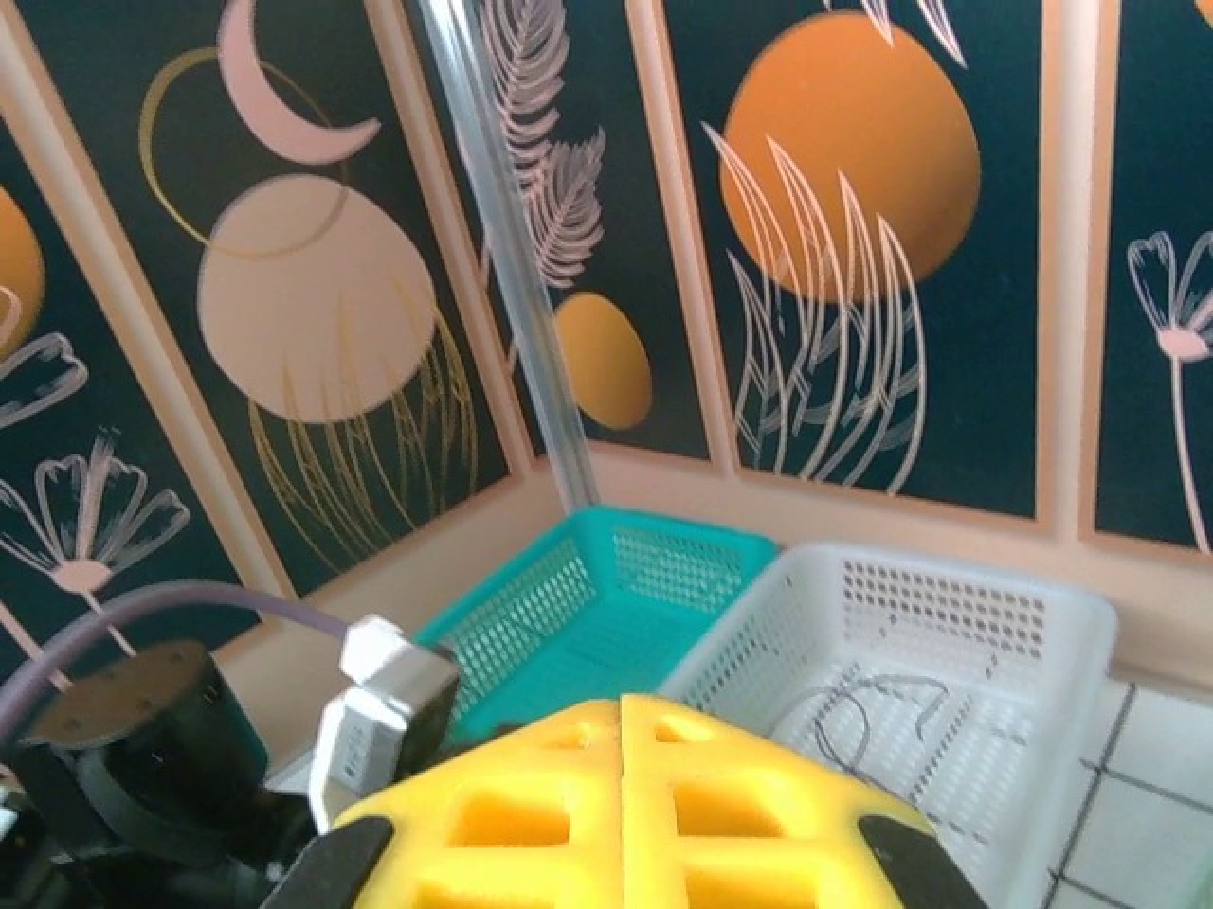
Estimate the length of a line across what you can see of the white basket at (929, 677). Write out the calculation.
Real span ~ 28.0 cm
Edge pixels: (765, 571), (1071, 769)
Apparent span = sqrt((1071 - 765)**2 + (769 - 571)**2) = 364 px
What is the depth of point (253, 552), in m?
0.77
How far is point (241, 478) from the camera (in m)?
0.76
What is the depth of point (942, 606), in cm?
63.2
